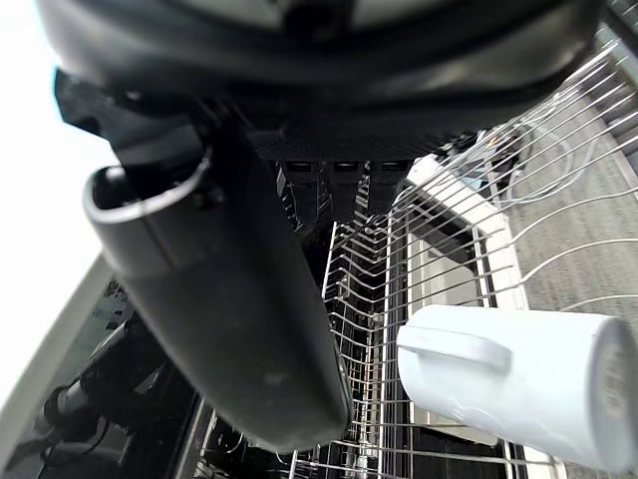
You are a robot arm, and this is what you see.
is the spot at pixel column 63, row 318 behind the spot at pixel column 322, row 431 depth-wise yes
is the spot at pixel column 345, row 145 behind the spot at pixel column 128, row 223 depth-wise yes
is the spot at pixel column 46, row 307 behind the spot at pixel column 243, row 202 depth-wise yes
